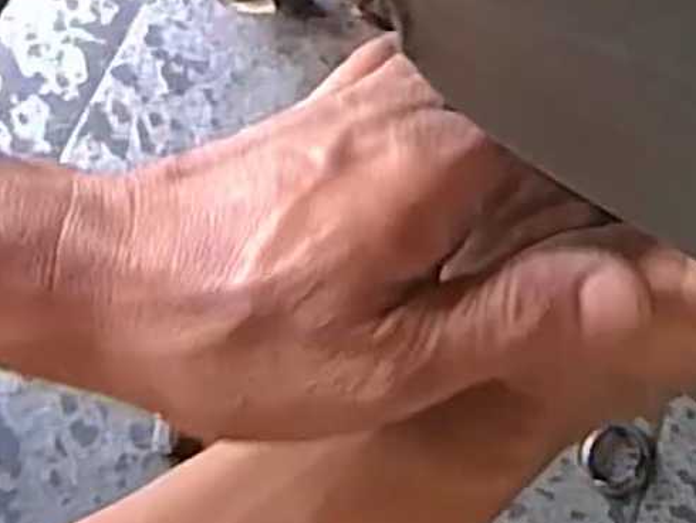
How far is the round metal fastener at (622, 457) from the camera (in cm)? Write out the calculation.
Edges: (578, 459), (657, 459)
Actual size ≈ 3.2 cm
Apparent size = 657 - 578 = 79 px
Focal length ≈ 980 px
Depth = focal length · actual size / apparent size = 980 · 3.2 / 79 = 39.7 cm
